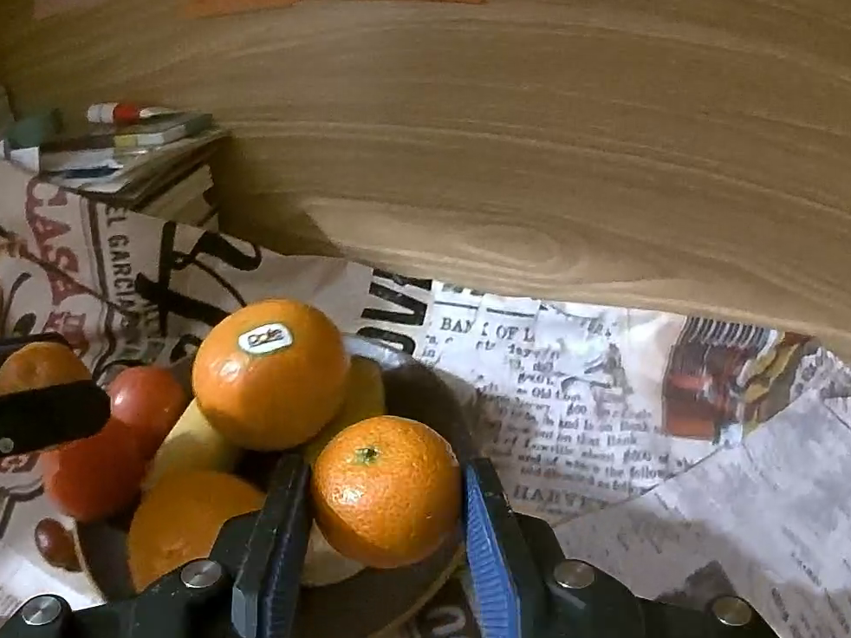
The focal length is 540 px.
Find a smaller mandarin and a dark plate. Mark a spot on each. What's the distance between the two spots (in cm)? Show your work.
Smaller mandarin: at (383, 491), depth ≈ 10.6 cm
Dark plate: at (449, 411), depth ≈ 25.8 cm
Difference in the image plane ≈ 3.3 cm
Depth difference = 25.8 - 10.6 = 15.2 cm
Total distance = √(difference in the image plane² + depth difference²) = √(3.3² + 15.2²) = 15.6 cm
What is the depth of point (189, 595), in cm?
6.8
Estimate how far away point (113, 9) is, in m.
0.31
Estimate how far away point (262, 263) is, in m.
0.34
